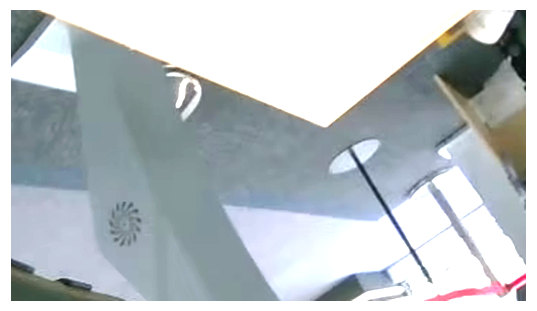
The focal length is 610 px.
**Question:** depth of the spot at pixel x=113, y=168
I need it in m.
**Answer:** 1.30 m

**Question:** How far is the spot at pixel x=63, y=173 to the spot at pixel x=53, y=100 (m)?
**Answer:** 0.36 m

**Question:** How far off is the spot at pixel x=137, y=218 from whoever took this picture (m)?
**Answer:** 1.24 m

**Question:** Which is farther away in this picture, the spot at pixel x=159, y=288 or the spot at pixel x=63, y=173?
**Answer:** the spot at pixel x=63, y=173

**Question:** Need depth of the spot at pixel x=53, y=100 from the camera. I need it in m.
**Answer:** 1.68 m

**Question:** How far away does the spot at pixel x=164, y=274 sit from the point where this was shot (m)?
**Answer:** 1.18 m

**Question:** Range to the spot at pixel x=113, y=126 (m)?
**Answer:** 1.32 m

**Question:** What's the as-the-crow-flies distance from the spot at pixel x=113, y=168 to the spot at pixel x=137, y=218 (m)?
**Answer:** 0.13 m

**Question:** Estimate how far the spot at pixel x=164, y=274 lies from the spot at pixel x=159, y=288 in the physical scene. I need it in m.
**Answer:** 0.03 m

